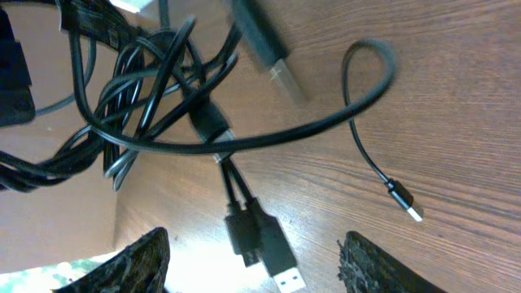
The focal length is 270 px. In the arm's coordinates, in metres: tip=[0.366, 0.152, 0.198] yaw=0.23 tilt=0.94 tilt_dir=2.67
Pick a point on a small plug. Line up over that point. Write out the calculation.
Small plug: pixel (404, 199)
Spot straight below the gripper: (425, 204)
Error right in the image ≈ -0.017 m
Error up in the image ≈ 0.003 m
Image right, in the arm's axes = (cos(yaw), sin(yaw)) = (cos(0.23), sin(0.23)) = (0.974, 0.228)
Image up, in the arm's axes = (-sin(yaw), cos(yaw)) = (-0.228, 0.974)
Move = error right × image right + error up × image up = -0.017 × (0.974, 0.228) + 0.003 × (-0.228, 0.974) = (-0.017, -0.001) m
Target = tip + move = (0.366, 0.152) + (-0.017, -0.001) = (0.349, 0.151) m
Distance to move = √((-0.017)² + (-0.001)²) = 0.017 m
Lined up to begin with (within 0.02 m)? 0.017 < 0.02, so yes
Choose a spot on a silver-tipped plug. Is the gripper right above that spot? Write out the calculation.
Silver-tipped plug: pixel (280, 77)
Spot straight below the gripper: (425, 204)
Error right in the image ≈ -0.173 m
Error up in the image ≈ 0.166 m
Image right, in the arm's axes = (cos(yaw), sin(yaw)) = (cos(0.23), sin(0.23)) = (0.974, 0.228)
Image up, in the arm's axes = (-sin(yaw), cos(yaw)) = (-0.228, 0.974)
Move = error right × image right + error up × image up = -0.173 × (0.974, 0.228) + 0.166 × (-0.228, 0.974) = (-0.206, 0.122) m
Target = tip + move = (0.366, 0.152) + (-0.206, 0.122) = (0.160, 0.274) m
Distance to move = √((-0.206)² + 0.122²) = 0.239 m
Lined up (within 0.02 m)? 0.239 ≥ 0.02, so no
